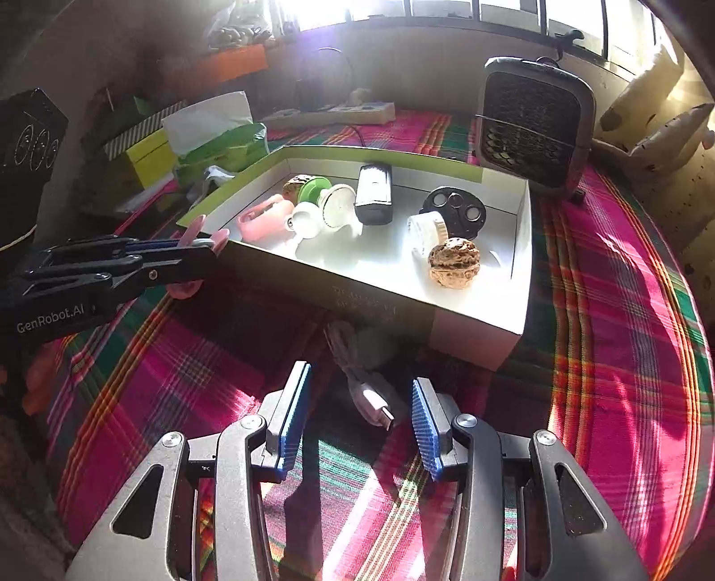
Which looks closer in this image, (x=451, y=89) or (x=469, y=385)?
(x=469, y=385)

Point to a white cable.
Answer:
(371, 398)

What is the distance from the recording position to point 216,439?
2.82 inches

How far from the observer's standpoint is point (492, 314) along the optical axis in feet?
0.46

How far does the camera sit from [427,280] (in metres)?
0.16

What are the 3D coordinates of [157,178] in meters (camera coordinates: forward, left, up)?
(0.410, 0.400, 0.246)

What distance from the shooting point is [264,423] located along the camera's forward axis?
0.253 ft

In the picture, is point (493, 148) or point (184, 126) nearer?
point (493, 148)

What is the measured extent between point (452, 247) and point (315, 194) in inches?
4.41

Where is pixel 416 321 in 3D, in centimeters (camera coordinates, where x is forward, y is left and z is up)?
(12.2, -2.8, -1.0)

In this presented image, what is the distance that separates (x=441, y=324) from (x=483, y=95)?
0.23m

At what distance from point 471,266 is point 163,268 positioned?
15.7cm

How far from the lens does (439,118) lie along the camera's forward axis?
1.296 feet

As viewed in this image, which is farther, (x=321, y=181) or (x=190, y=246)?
(x=321, y=181)

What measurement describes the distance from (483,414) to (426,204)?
0.470 ft

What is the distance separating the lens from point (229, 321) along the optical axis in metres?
0.16

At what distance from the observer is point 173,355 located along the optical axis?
0.488ft

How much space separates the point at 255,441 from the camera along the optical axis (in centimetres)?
7.2
